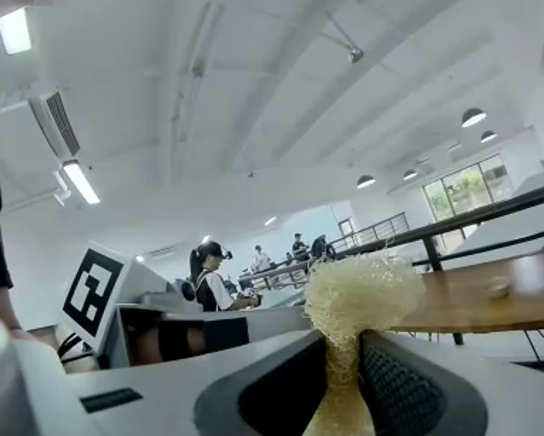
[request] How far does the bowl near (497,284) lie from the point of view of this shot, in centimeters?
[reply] 49.3 cm
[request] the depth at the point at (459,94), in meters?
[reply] 3.439 m
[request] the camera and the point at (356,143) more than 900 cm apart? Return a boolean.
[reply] False
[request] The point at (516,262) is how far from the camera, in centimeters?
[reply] 55.0 cm
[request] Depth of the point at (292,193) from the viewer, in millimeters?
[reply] 5719 mm
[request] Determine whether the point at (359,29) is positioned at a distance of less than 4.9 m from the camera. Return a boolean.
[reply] True
